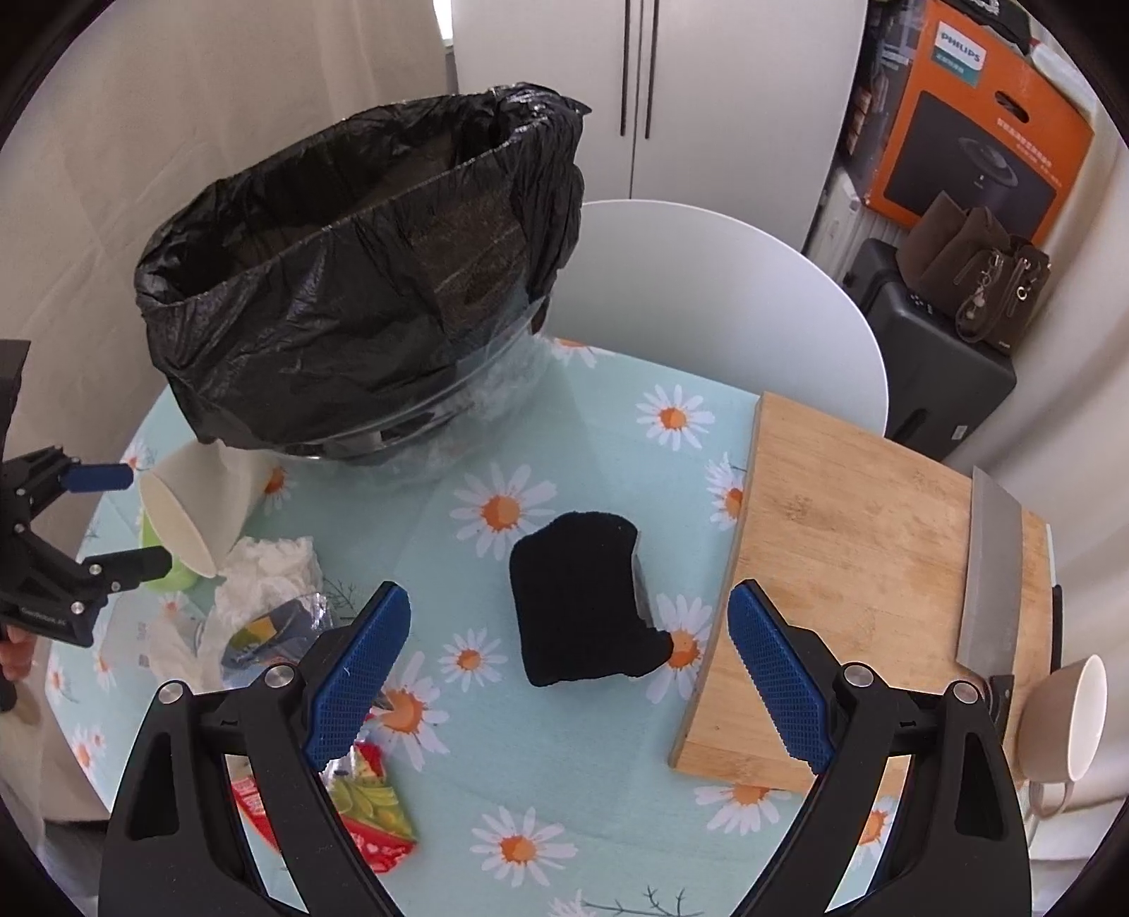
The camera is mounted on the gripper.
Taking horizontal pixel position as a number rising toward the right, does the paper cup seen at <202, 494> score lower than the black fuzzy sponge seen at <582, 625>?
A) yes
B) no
A
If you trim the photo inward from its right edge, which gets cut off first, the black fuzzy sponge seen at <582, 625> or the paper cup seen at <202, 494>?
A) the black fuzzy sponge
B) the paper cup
A
